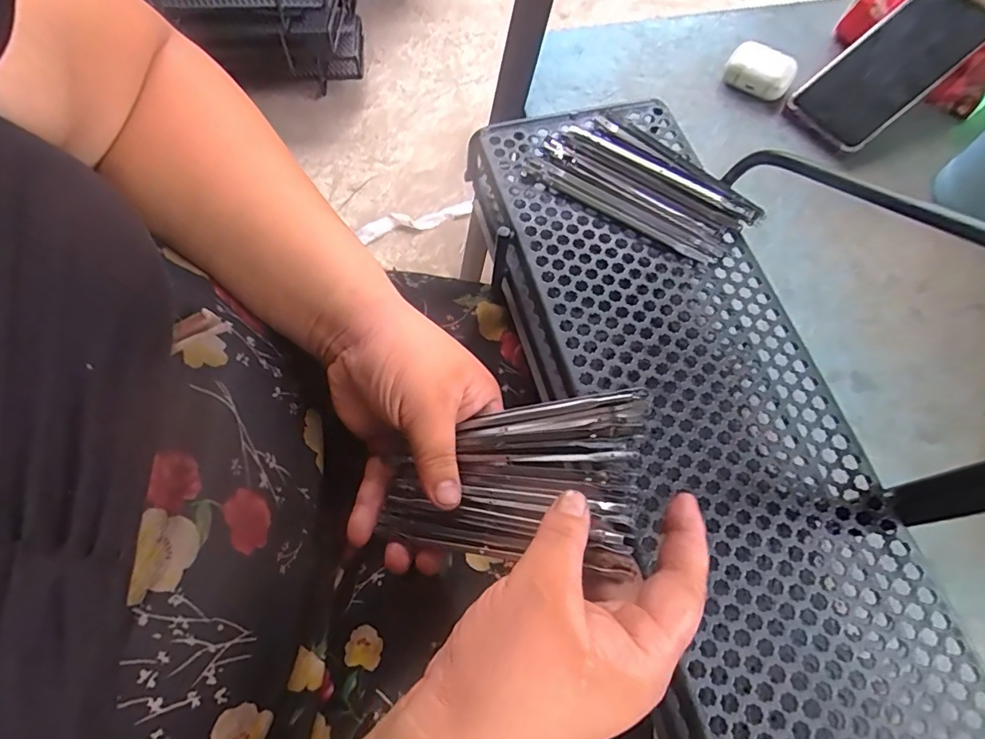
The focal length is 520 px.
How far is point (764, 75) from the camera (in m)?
0.486
